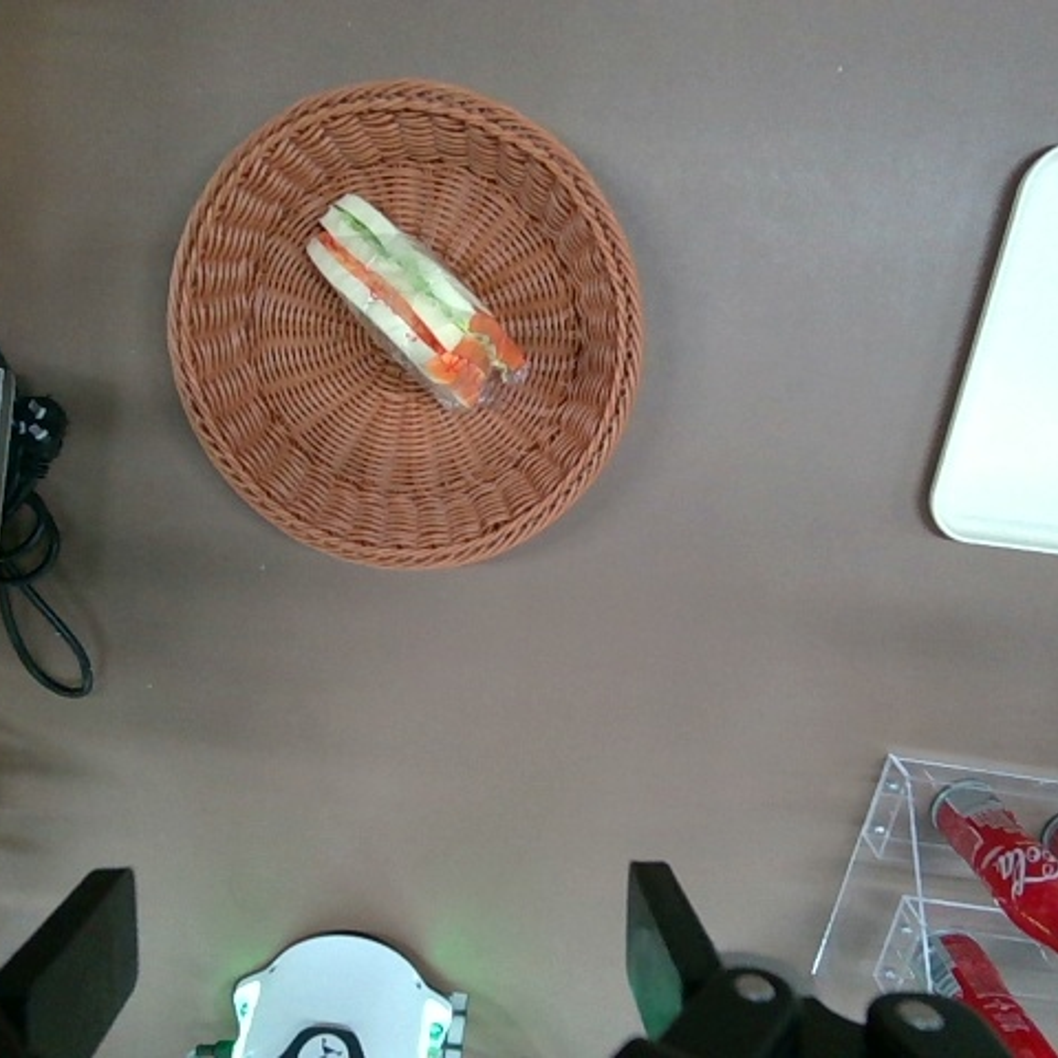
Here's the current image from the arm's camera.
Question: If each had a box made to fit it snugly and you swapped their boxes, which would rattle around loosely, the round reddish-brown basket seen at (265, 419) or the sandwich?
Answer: The sandwich

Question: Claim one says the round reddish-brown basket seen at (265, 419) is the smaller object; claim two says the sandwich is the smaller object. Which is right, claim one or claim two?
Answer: Claim two

